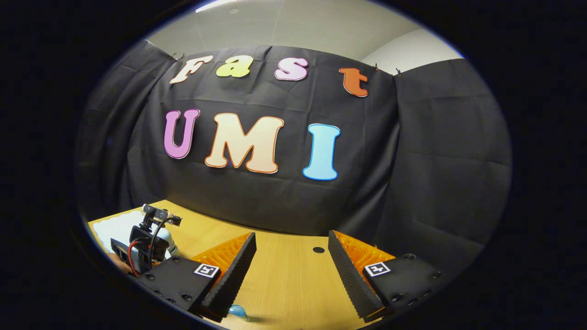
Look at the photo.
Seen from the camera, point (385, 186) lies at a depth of 74.2 centimetres.
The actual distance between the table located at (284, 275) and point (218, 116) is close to 85.3 centimetres.
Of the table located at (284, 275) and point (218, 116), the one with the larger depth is point (218, 116).
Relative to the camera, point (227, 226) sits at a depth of 64.8 centimetres.
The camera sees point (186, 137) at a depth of 62.4 centimetres.
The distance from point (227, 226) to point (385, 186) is 91.6 centimetres.
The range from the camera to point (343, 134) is 70.5 centimetres.
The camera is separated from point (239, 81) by 66.2 centimetres.
